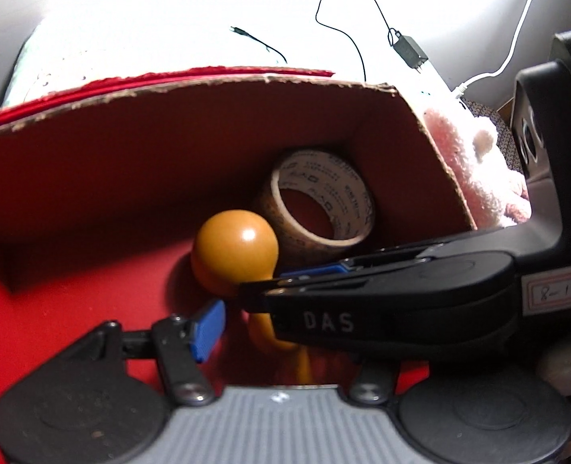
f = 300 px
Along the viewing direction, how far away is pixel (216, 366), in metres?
0.194 m.
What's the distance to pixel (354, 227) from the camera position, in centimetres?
24.1 cm.
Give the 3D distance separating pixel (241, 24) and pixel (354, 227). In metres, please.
0.351 m.
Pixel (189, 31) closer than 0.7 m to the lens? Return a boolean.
True
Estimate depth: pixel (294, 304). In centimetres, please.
9.9 cm.
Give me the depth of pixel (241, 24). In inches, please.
14.3 in.
